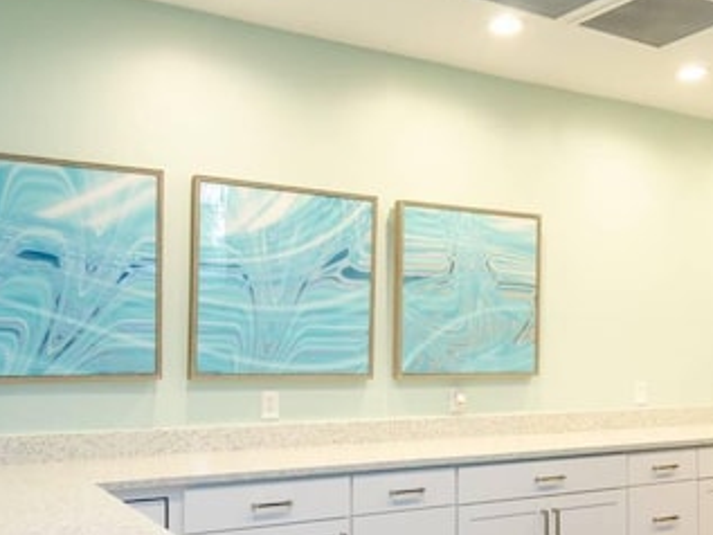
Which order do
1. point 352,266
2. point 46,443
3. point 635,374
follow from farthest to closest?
point 635,374, point 352,266, point 46,443

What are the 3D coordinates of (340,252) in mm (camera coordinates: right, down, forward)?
(-57, -56, 3606)

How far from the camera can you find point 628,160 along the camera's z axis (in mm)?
4448

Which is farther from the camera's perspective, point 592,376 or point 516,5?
point 592,376

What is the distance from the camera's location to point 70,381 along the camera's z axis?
3136mm

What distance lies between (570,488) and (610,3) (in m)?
1.89

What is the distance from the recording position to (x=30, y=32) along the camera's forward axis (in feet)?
10.6

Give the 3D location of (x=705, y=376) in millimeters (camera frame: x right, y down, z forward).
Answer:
(1919, 596, 4577)

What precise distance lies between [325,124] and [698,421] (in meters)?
2.55

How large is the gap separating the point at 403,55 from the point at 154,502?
2170 millimetres

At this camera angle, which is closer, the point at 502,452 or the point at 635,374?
the point at 502,452

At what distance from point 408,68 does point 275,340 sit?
1355mm

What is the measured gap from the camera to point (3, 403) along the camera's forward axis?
3.05 metres

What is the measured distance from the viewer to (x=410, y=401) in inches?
147

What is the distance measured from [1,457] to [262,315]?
1019 millimetres

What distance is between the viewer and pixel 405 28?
11.6 ft

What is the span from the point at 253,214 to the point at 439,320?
0.93 metres

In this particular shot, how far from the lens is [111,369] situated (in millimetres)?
3185

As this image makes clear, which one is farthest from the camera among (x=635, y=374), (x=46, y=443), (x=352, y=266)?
(x=635, y=374)

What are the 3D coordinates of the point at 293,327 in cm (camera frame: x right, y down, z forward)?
(-24, 24, 348)

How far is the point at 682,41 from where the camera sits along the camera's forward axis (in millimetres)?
3569

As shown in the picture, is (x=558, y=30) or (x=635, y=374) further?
(x=635, y=374)

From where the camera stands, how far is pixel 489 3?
326 cm
